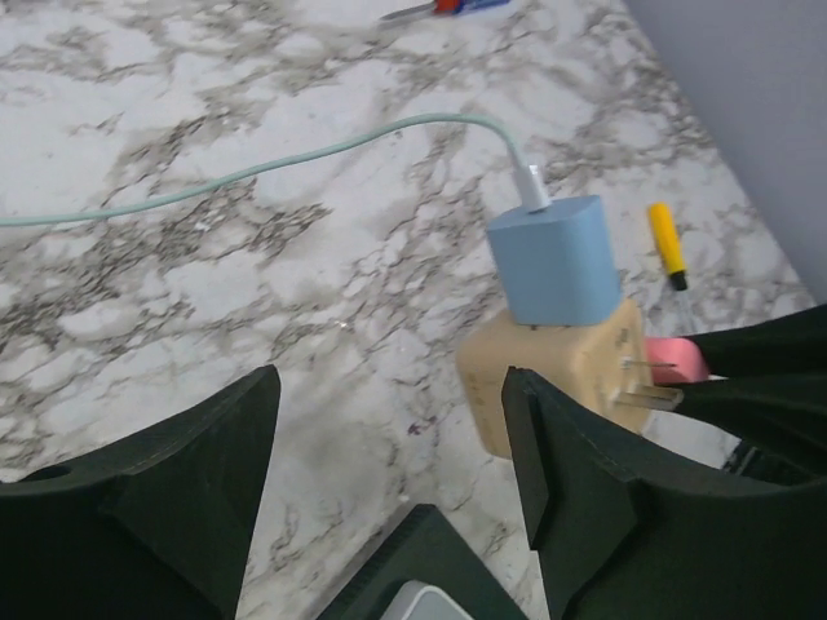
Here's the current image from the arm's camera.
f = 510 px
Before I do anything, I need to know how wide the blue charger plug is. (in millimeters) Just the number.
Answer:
42
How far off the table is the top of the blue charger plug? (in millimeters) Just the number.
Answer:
212
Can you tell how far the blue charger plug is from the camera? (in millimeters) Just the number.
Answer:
182
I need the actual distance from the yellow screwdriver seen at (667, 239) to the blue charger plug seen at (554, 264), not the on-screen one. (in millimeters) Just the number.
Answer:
418
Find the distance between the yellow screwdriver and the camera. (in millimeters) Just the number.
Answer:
534
